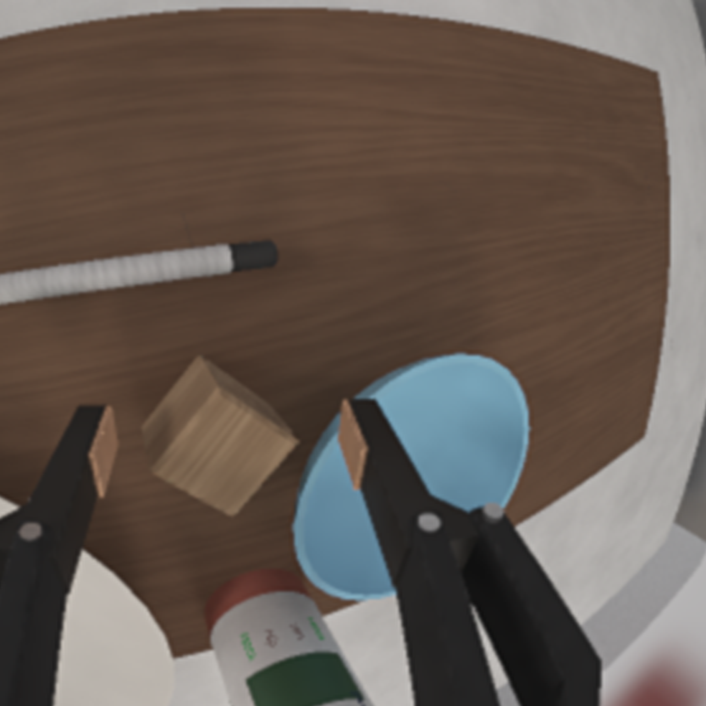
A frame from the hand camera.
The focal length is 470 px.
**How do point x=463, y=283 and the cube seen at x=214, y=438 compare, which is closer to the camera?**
the cube seen at x=214, y=438

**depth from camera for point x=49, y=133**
4.1 in

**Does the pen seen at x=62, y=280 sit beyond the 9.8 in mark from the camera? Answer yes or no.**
no

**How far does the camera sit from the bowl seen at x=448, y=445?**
8.1 in

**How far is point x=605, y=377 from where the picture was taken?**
10.7 in

